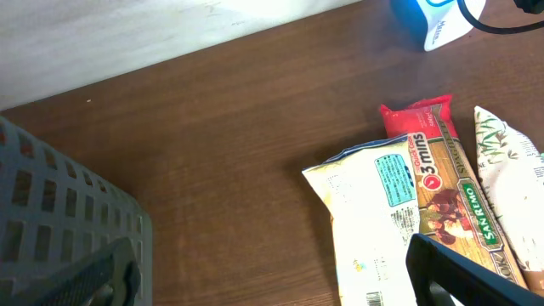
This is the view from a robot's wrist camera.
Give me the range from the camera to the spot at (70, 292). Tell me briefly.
About 2.6 inches from the camera.
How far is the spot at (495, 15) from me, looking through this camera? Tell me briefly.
About 17.0 inches.
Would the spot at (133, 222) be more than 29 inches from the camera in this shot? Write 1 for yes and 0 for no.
0
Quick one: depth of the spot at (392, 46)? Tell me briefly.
17.5 inches or so.
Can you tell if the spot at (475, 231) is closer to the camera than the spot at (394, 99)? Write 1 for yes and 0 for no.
1
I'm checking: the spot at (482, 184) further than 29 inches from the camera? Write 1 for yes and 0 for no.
0
